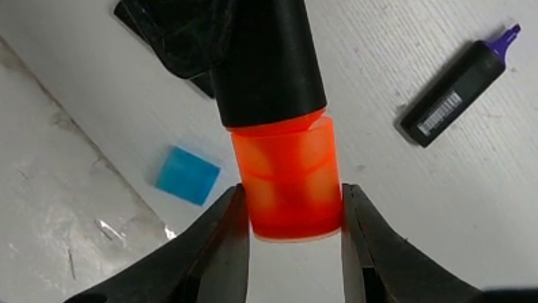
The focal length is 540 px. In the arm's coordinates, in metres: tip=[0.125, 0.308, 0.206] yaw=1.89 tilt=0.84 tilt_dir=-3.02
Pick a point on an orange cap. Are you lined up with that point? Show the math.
Orange cap: at (287, 158)
Going straight down, the gripper lands at: (296, 196)
Offset right in the picture ≈ -0.004 m
Offset up in the picture ≈ 0.012 m
Picture right, in the arm's axes = (cos(yaw), sin(yaw)) = (cos(1.89), sin(1.89)) = (-0.314, 0.949)
Picture up, in the arm's axes = (-sin(yaw), cos(yaw)) = (-0.949, -0.314)
Move = offset right × picture right + offset up × picture up = -0.004 × (-0.314, 0.949) + 0.012 × (-0.949, -0.314) = (-0.010, -0.008) m
Target = tip + move = (0.125, 0.308) + (-0.010, -0.008) = (0.115, 0.300) m
Distance to move = √((-0.010)² + (-0.008)²) = 0.013 m
Lined up (within 0.02 m)? 0.013 < 0.02, so yes
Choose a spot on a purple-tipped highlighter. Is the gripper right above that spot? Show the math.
Purple-tipped highlighter: at (477, 68)
Going straight down, the gripper lands at: (296, 196)
Offset right in the picture ≈ 0.144 m
Offset up in the picture ≈ 0.044 m
Picture right, in the arm's axes = (cos(yaw), sin(yaw)) = (cos(1.89), sin(1.89)) = (-0.314, 0.949)
Picture up, in the arm's axes = (-sin(yaw), cos(yaw)) = (-0.949, -0.314)
Move = offset right × picture right + offset up × picture up = 0.144 × (-0.314, 0.949) + 0.044 × (-0.949, -0.314) = (-0.087, 0.123) m
Target = tip + move = (0.125, 0.308) + (-0.087, 0.123) = (0.038, 0.431) m
Distance to move = √((-0.087)² + 0.123²) = 0.151 m
Lined up (within 0.02 m)? 0.151 ≥ 0.02, so no
